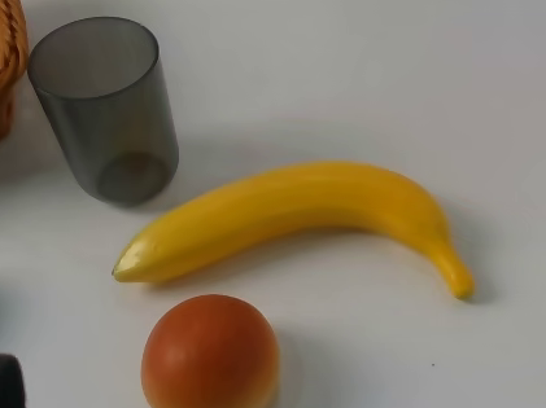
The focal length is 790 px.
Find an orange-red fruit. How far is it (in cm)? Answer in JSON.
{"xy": [212, 362], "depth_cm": 35.5}
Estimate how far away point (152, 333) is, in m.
0.375
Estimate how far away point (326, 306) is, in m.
0.433
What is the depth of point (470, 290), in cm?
42.5
